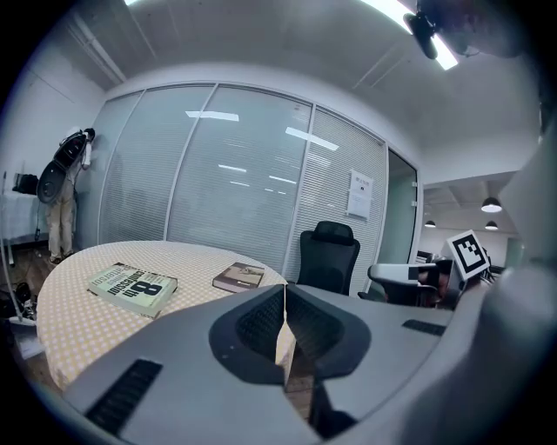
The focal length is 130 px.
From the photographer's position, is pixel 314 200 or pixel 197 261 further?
pixel 314 200

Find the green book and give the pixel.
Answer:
(132,288)

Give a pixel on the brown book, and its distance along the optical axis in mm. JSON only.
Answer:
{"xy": [239, 276], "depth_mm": 508}

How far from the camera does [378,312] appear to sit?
5.5 centimetres

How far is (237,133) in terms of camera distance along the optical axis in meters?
1.020

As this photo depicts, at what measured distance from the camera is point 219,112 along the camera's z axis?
3.199ft

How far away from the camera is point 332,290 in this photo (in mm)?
958

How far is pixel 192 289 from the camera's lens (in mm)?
368

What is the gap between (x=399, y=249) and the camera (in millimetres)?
1563

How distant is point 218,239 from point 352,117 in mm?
1978

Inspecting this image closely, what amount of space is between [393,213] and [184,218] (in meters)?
2.474

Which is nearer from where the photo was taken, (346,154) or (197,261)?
(197,261)

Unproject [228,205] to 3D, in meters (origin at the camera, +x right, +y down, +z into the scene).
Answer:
(-0.431, -0.132, 1.034)

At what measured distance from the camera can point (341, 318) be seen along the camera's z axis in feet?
0.195

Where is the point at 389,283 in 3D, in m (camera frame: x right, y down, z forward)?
(0.158, 0.091, 0.148)

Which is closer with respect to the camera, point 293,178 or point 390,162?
point 293,178

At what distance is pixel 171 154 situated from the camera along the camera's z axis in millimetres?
905

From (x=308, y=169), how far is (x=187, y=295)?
1223 millimetres

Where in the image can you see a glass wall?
[218,182]

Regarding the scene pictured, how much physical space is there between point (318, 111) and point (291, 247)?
4.821ft
